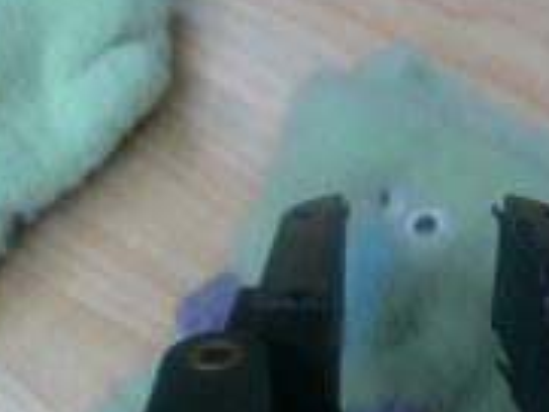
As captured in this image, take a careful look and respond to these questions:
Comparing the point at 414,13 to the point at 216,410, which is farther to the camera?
the point at 414,13

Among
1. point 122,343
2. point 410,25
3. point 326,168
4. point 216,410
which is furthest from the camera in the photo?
point 410,25

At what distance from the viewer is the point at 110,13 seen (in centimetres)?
16.4

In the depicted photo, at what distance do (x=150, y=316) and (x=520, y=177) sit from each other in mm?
91

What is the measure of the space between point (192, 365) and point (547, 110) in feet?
0.41

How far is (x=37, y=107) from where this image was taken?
0.541 feet

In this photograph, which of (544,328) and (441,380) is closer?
(544,328)

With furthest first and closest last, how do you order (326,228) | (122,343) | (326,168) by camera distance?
(122,343) > (326,168) > (326,228)

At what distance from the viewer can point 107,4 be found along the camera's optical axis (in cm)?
16.5

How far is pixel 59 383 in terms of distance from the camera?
155 mm

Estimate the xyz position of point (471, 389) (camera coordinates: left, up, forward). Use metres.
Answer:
(-0.031, -0.029, 0.099)

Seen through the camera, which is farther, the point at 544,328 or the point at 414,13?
the point at 414,13

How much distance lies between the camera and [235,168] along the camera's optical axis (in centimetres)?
16.9

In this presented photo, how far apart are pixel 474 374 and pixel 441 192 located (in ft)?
0.10

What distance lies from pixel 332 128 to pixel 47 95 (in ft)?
0.24

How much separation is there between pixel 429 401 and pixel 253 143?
0.09 meters

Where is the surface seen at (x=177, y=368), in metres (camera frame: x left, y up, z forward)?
(0.010, -0.017, 0.069)

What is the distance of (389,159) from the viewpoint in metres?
0.12

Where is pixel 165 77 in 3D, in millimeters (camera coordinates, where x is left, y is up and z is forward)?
(26, 31, 165)

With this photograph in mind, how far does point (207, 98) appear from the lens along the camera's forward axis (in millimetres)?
179

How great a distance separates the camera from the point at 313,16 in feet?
0.60

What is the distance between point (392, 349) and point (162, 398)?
0.05 m

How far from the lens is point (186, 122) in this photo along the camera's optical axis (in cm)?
17.7
